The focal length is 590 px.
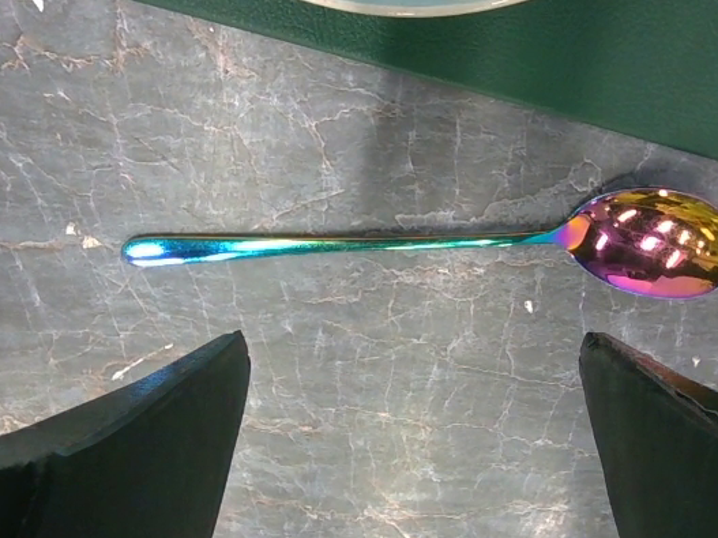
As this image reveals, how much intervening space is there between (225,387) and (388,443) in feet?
0.452

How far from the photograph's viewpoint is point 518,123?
18.6cm

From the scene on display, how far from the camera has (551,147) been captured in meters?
0.188

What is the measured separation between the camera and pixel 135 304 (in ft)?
0.769

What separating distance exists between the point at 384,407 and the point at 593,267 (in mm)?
104

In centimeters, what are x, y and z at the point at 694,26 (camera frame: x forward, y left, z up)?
(16.5, -9.9, 7.2)

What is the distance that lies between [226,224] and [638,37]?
0.484ft

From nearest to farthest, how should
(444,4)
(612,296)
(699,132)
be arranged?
(444,4), (699,132), (612,296)

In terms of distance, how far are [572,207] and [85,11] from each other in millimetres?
166

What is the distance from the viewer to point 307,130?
19.5cm

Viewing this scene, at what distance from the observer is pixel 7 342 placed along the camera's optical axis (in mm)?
250

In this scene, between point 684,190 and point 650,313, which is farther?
point 650,313

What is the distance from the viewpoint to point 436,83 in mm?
183

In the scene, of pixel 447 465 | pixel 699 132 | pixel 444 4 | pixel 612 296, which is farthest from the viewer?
pixel 447 465

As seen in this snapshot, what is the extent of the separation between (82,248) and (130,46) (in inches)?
3.02

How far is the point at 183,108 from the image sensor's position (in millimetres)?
197

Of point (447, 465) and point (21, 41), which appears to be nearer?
point (21, 41)

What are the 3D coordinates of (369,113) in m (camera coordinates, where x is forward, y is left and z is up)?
(0.191, -0.004, 0.050)

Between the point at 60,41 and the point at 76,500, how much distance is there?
0.160 m

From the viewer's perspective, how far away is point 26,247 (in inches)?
8.97

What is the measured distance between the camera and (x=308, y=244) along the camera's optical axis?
0.692 feet

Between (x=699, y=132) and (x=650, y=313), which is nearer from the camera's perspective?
(x=699, y=132)

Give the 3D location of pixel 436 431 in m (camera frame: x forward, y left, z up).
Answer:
(0.249, -0.034, -0.070)
